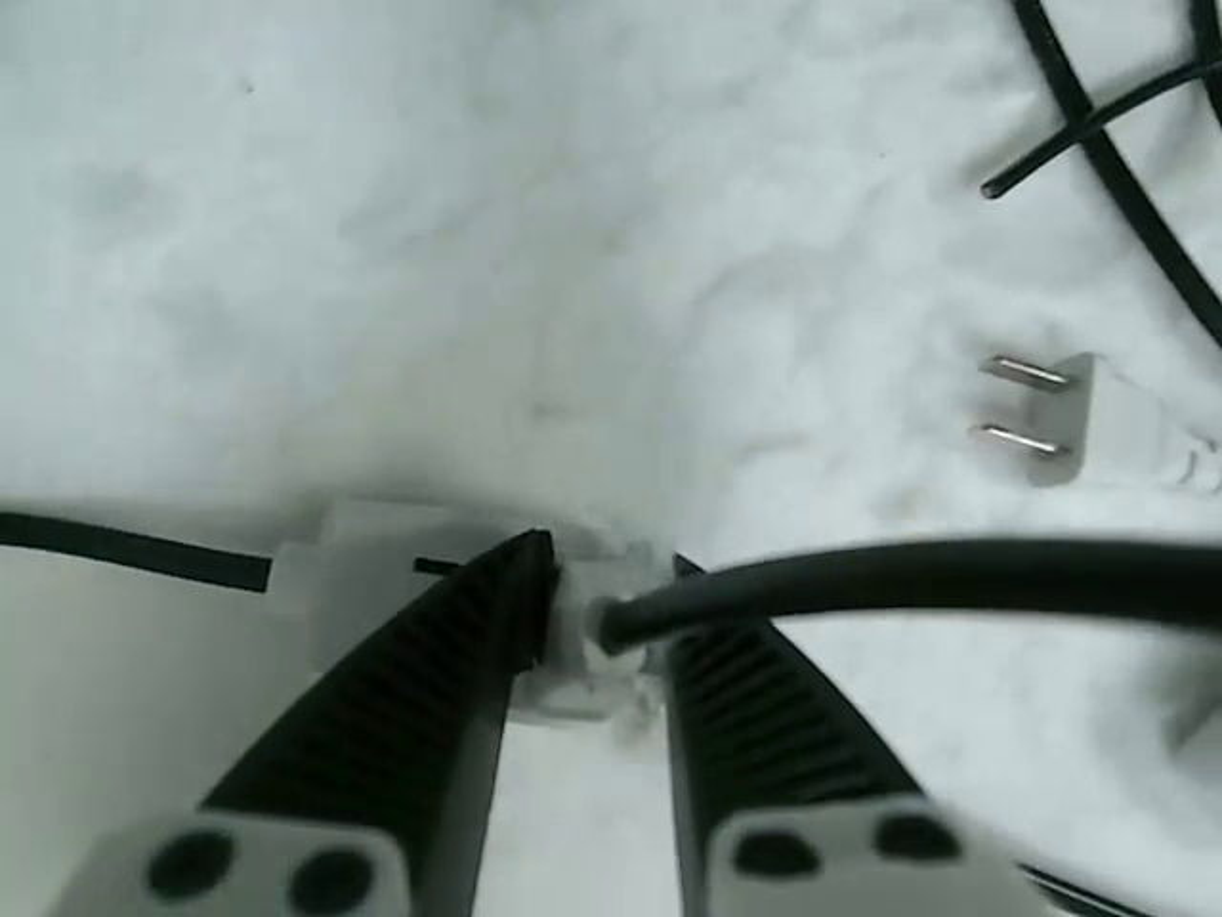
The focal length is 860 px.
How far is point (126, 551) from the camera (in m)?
0.132
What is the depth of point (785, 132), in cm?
14.5
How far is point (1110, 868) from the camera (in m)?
0.141
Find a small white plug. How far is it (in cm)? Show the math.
Pixel: (1096, 428)
Edge pixels: (1097, 484), (1102, 360)
Size in the image = sqrt((1102 - 1097)^2 + (484 - 360)^2) = 124 px
Physical size: about 2.1 cm
Depth = focal length * physical size / size in the image = 860 * 2.1 / 124 = 14.6 cm
